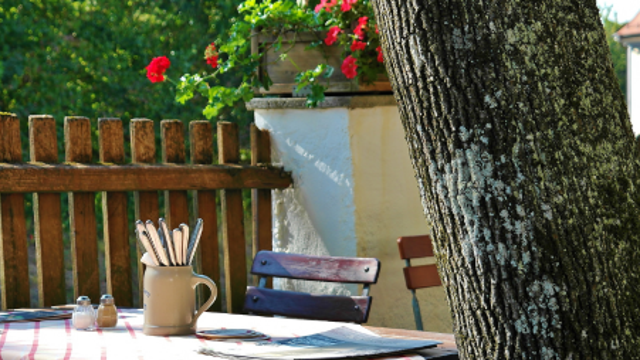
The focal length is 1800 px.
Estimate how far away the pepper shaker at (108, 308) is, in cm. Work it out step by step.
Opposite edges: (106, 293), (107, 327)
True size ~ 8.8 cm
Size in pixels = sqrt((107 - 106)**2 + (327 - 293)**2) = 34 px
Distance from the camera = focal length * true size / size in pixels = 1800 * 8.8 / 34 = 465.9 cm
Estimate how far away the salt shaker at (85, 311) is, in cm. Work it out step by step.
Opposite edges: (83, 295), (83, 330)
True size ~ 8.9 cm
Size in pixels = 330 - 295 = 35 px
Distance from the camera = focal length * true size / size in pixels = 1800 * 8.9 / 35 = 457.7 cm
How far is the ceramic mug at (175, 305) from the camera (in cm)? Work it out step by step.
Opposite edges: (143, 297), (216, 297)
True size ~ 17.8 cm
Size in pixels = 216 - 143 = 73 px
Distance from the camera = focal length * true size / size in pixels = 1800 * 17.8 / 73 = 438.9 cm
